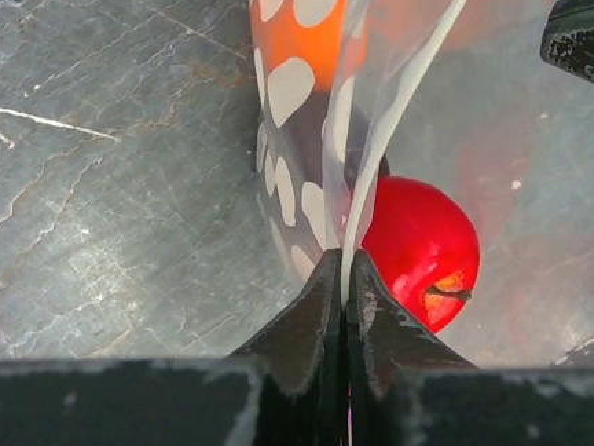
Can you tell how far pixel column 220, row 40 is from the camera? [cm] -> 32 cm.
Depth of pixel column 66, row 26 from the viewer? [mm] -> 304 mm.
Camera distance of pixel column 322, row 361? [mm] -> 79 mm.
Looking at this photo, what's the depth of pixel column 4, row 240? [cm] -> 32 cm.
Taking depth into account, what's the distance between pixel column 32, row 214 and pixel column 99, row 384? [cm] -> 31 cm.
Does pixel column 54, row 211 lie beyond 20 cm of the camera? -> Yes.
